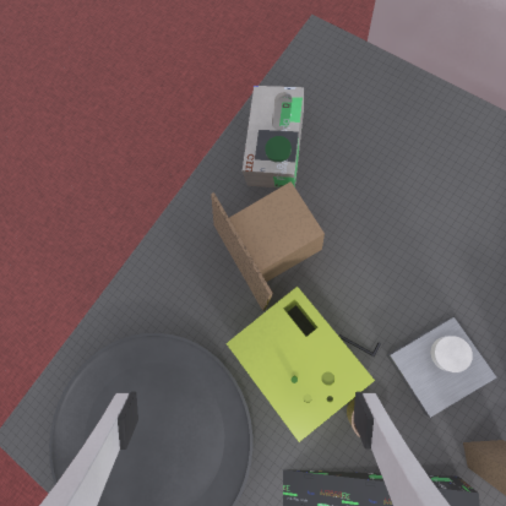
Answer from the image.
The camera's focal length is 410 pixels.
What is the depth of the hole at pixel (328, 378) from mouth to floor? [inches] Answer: Around 0.3 inches
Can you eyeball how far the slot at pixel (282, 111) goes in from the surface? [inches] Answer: Around 0.5 inches
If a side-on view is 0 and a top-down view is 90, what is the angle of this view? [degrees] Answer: Around 75°
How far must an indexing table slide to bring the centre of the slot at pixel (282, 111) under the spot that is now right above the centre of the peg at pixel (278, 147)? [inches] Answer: Around 2.3 inches
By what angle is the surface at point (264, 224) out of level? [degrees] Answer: Around 0°
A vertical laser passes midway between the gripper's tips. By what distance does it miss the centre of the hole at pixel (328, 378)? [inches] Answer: Around 1.9 inches
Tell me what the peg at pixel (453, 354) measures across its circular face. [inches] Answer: Around 1.6 inches
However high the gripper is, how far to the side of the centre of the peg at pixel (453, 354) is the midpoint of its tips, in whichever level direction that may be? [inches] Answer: Around 7.7 inches
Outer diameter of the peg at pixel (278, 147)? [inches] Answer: Around 1.4 inches
